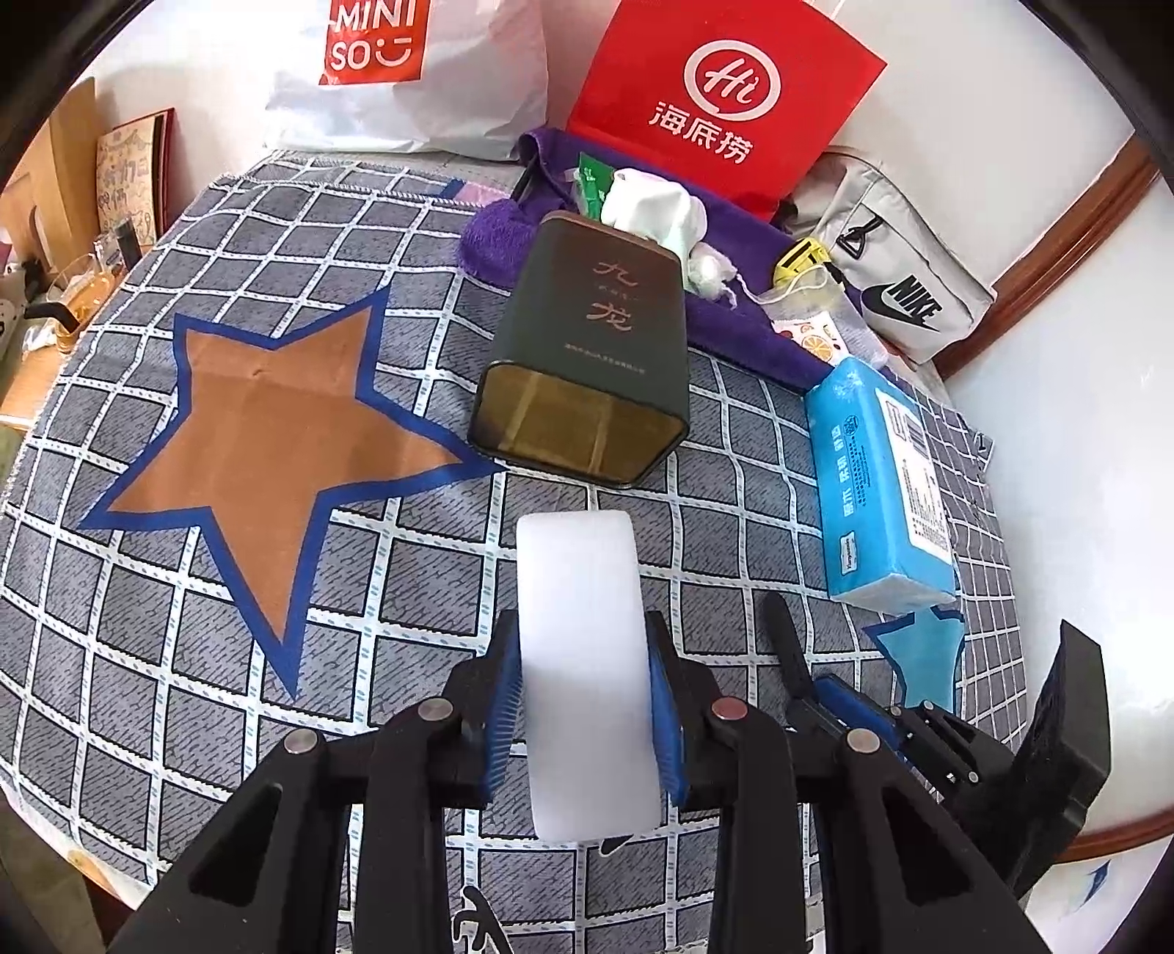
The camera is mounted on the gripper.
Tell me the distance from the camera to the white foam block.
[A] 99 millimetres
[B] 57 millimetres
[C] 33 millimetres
A
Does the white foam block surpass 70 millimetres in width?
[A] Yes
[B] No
B
